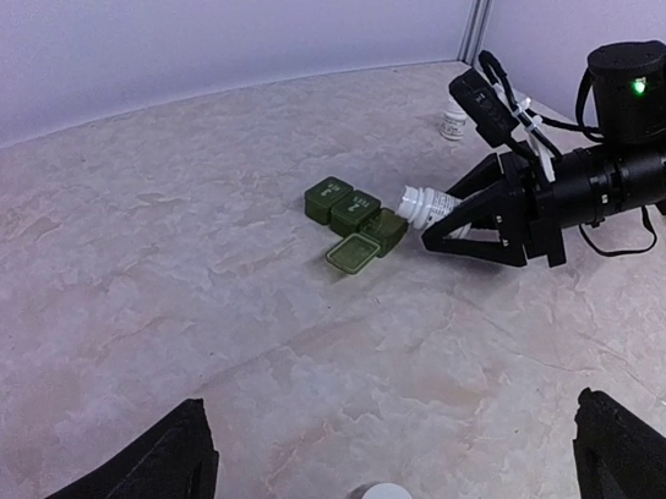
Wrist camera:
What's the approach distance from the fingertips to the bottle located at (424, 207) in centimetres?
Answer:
23.4 cm.
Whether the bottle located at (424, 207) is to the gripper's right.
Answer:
Yes.
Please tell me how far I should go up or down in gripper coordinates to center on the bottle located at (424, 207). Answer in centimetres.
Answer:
5.5 cm down.
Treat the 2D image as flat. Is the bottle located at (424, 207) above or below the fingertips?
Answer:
Above.
